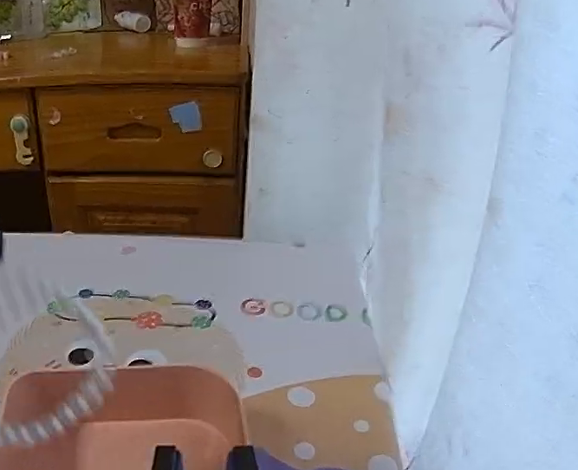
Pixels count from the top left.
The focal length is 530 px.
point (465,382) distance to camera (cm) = 20
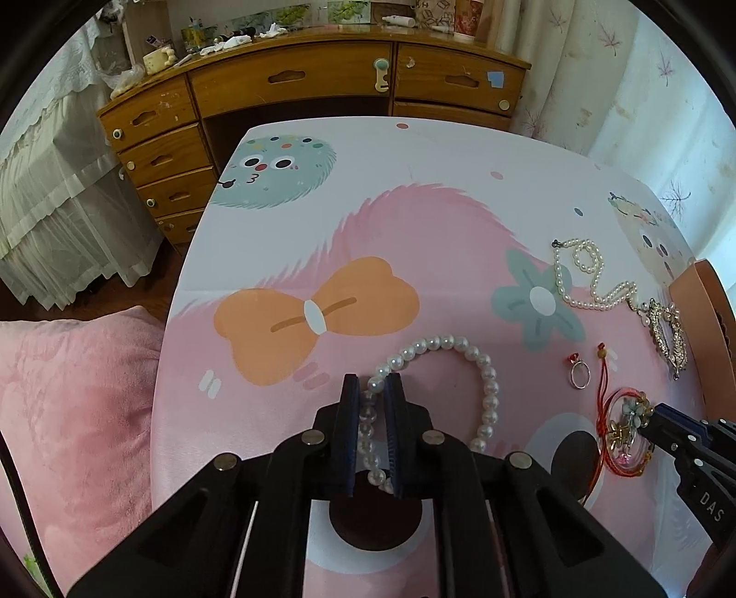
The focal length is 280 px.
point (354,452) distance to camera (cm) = 8
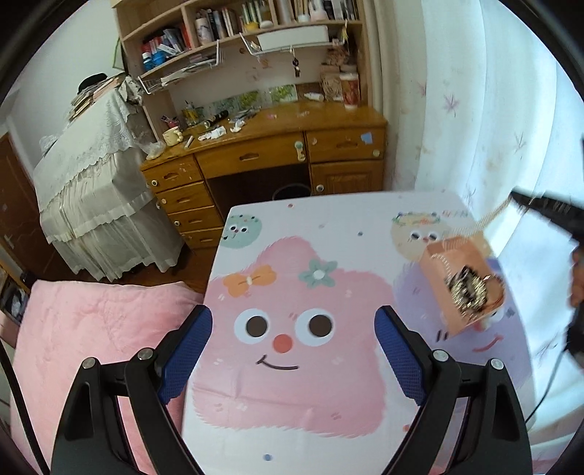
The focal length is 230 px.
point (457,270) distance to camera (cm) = 37
